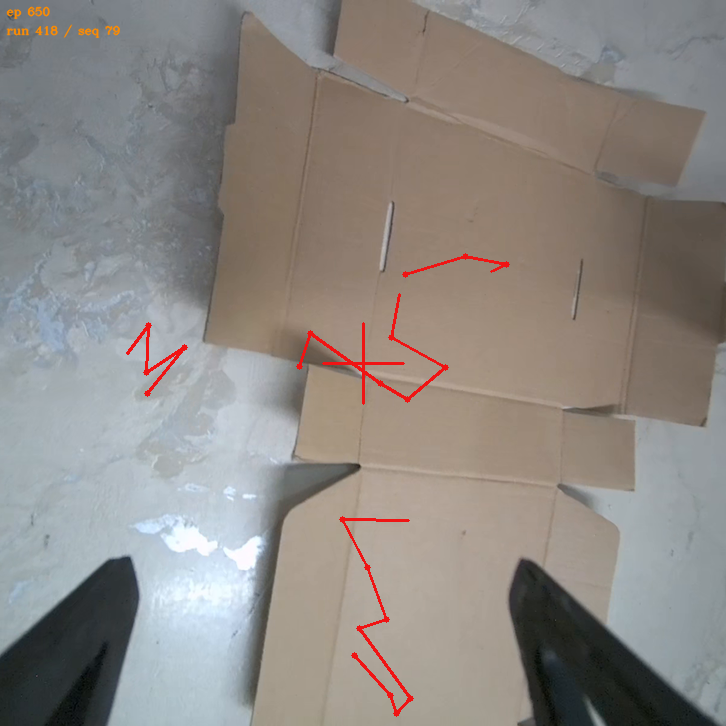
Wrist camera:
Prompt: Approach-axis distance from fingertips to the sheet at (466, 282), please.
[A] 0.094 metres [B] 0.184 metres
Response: B

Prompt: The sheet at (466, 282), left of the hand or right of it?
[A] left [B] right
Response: B

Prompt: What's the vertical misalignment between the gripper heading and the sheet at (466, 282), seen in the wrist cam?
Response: 0.009 metres up

